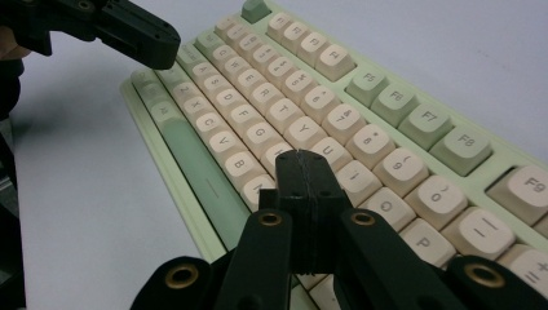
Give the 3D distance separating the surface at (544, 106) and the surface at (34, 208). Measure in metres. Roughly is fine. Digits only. 0.33
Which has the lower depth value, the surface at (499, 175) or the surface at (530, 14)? surface at (499, 175)
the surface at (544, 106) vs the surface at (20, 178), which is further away surface at (20, 178)
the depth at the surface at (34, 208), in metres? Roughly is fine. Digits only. 0.19
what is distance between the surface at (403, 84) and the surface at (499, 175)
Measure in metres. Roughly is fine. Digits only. 0.06
